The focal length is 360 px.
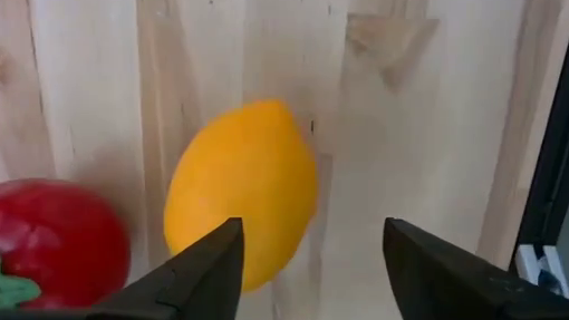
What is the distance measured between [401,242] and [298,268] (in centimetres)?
10.3

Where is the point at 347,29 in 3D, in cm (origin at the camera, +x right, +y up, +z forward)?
(2.7, 5.6, 15.6)

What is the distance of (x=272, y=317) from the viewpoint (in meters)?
0.195

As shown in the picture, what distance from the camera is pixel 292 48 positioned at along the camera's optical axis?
0.520 ft

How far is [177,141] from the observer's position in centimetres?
16.9

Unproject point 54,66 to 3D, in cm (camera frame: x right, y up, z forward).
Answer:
(-10.3, 4.2, 16.0)

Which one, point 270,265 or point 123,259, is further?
point 123,259

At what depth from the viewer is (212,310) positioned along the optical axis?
0.074m

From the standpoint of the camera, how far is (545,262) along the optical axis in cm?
18.1

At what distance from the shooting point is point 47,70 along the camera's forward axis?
16.1 cm

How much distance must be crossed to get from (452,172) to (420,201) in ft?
0.067

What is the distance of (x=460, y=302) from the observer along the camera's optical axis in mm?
68

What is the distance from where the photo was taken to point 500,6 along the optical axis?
0.154 m

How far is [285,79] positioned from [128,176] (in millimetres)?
88

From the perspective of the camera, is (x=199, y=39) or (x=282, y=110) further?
(x=199, y=39)

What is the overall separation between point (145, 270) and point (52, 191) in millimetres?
67

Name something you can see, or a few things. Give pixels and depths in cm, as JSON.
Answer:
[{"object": "lemon", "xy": [242, 188], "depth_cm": 12.2}]
